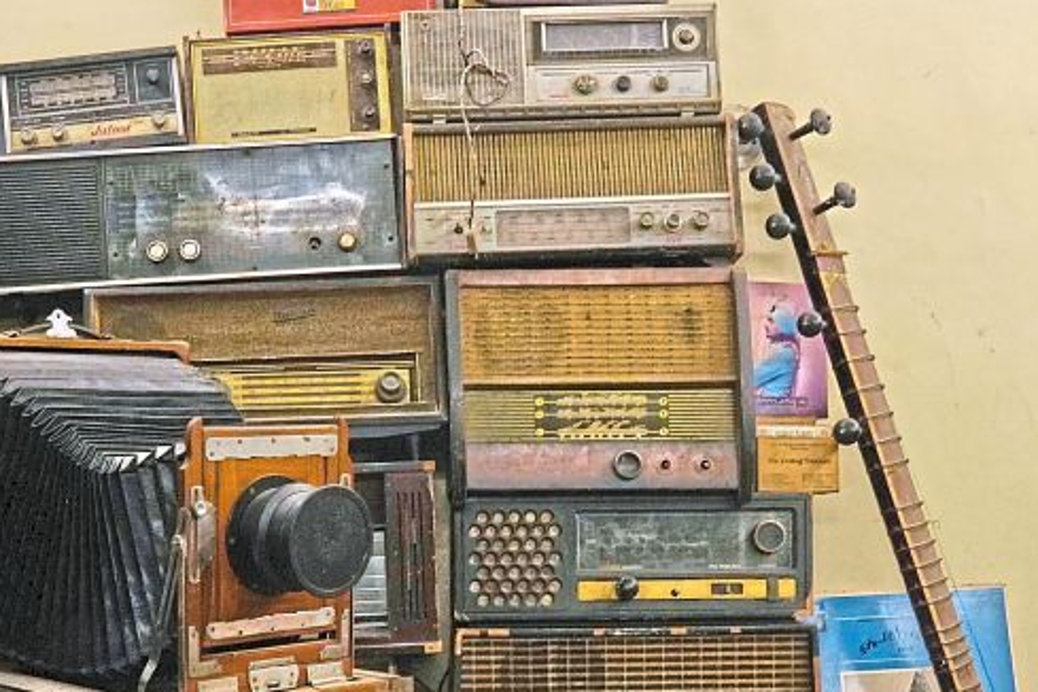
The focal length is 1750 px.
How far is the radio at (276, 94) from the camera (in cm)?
238.8
